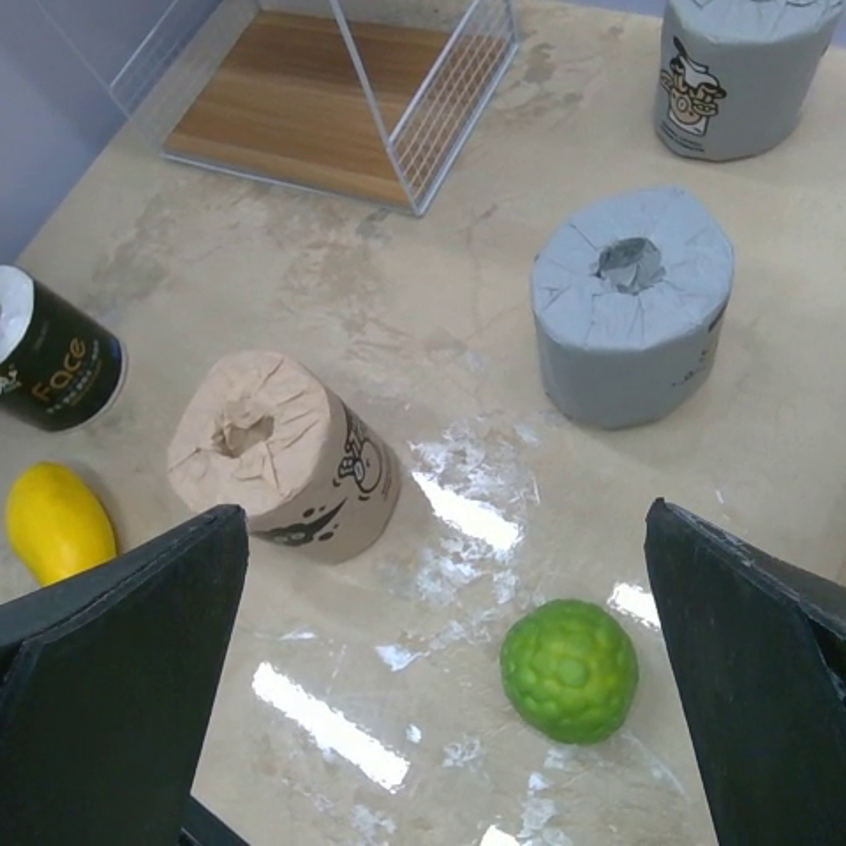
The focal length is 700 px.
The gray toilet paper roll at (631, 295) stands 11.4 cm high.
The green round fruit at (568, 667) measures 7.3 cm across.
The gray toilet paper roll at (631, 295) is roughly 10.1 cm across.
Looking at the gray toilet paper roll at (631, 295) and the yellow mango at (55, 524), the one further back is the yellow mango.
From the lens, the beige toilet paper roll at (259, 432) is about 39.6 cm away.
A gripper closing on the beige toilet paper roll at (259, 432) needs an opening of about 9.2 cm.
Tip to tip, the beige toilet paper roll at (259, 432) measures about 14.5 cm.
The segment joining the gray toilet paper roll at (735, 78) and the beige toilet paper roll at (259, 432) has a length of 37.4 cm.
